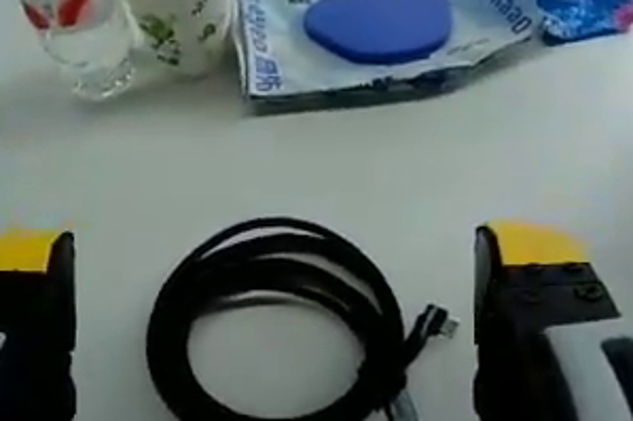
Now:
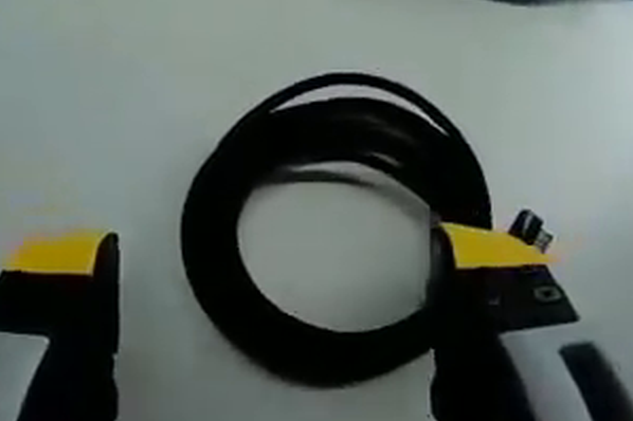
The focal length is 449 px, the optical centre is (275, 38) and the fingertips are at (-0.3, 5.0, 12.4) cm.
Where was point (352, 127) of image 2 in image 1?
[272, 262]
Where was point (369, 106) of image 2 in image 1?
[284, 242]
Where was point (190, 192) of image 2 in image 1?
[147, 329]
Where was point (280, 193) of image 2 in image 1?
[219, 319]
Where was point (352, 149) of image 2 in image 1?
[274, 278]
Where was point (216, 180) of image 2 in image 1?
[165, 318]
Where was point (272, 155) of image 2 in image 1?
[206, 291]
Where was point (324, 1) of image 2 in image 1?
[243, 147]
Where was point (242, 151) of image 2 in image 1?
[181, 291]
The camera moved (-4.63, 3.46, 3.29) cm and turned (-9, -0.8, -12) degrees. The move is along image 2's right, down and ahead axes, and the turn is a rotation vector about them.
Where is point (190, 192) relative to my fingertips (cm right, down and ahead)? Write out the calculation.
In image 1: (147, 329)
Lens distortion: too large to triangulate
Estimated depth: about 14.4 cm
Right of the camera: about -2.9 cm
Down from the camera: about 5.2 cm
From the fingertips = (right, down, depth) - fingertips = (-2.9, 5.2, 14.4) - (-0.3, 5.0, 12.4) = (-2.6, 0.2, 2.0) cm
Between the fingers? no
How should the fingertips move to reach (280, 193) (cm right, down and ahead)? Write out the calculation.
In image 1: (219, 319)
Lens distortion: too large to triangulate
Estimated depth: about 15.3 cm
Right of the camera: about 0.2 cm
Down from the camera: about 5.5 cm
From the fingertips = (right, down, depth) - fingertips = (0.2, 5.5, 15.3) - (-0.3, 5.0, 12.4) = (0.5, 0.5, 2.9) cm
Between the fingers? no
